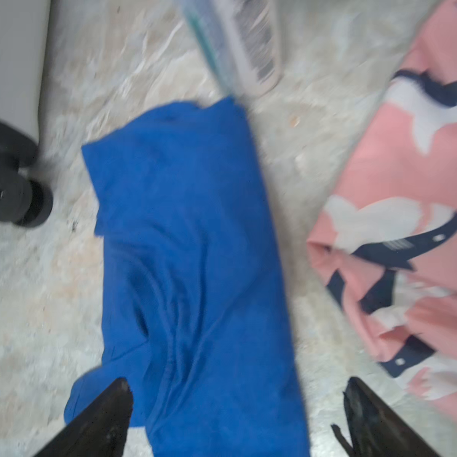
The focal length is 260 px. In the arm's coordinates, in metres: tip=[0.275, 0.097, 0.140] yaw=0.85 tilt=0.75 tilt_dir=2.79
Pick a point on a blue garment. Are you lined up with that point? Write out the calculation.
Blue garment: at (197, 326)
Spot straight below the gripper: (275, 346)
Error right in the image ≈ -0.066 m
Error up in the image ≈ 0.014 m
Image right, in the arm's axes = (cos(yaw), sin(yaw)) = (cos(0.85), sin(0.85)) = (0.660, 0.751)
Image up, in the arm's axes = (-sin(yaw), cos(yaw)) = (-0.751, 0.660)
Move = error right · image right + error up · image up = -0.066 · (0.660, 0.751) + 0.014 · (-0.751, 0.660) = (-0.054, -0.040) m
Goal = tip + move = (0.275, 0.097) + (-0.054, -0.040) = (0.221, 0.057) m
Distance to move = √((-0.054)² + (-0.040)²) = 0.067 m
Lined up (within 0.02 m)? 0.067 ≥ 0.02, so no
